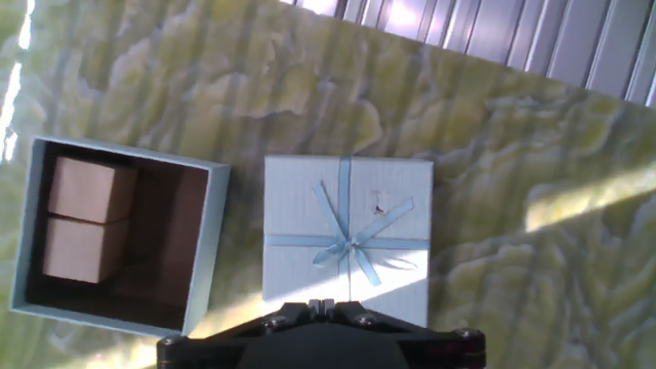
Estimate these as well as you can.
Input: From the camera, how far is the lid? Round it. Use a full sentence. Write 'null' for anything that's not in the picture.
Output: In this image, the depth of the lid is roughly 39 centimeters.
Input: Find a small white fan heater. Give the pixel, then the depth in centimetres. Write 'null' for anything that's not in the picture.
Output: null
